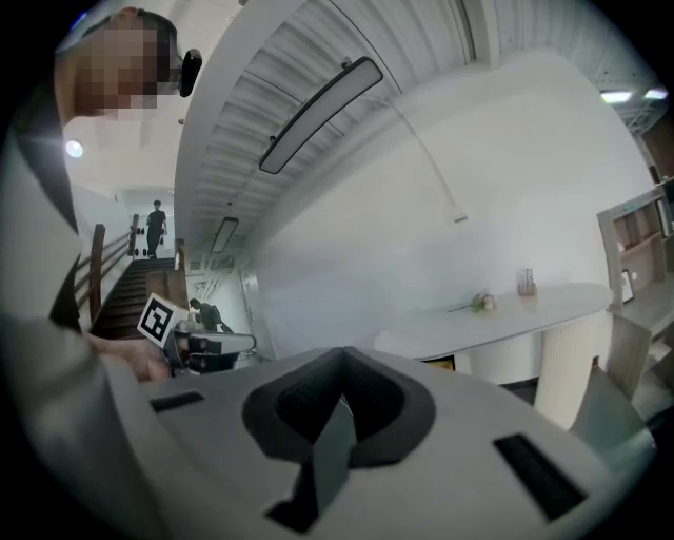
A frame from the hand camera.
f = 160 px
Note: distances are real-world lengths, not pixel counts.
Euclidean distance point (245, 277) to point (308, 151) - 9.6 feet
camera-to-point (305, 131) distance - 3.2 feet
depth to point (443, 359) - 2.0 feet
